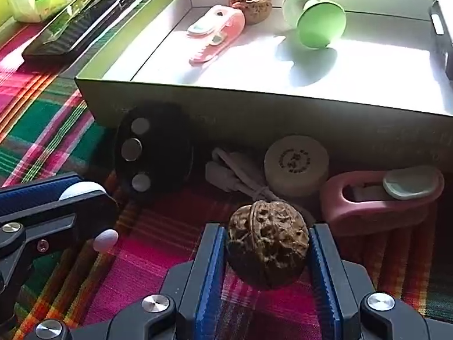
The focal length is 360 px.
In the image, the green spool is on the right.
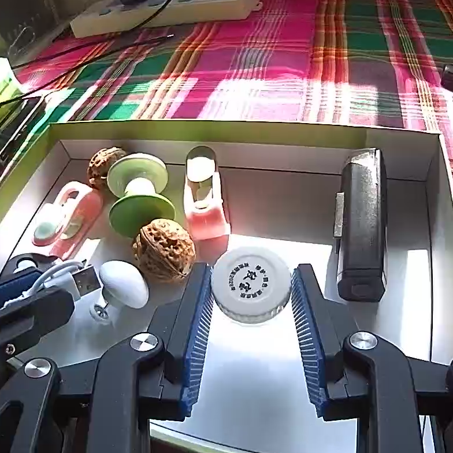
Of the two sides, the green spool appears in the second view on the left.
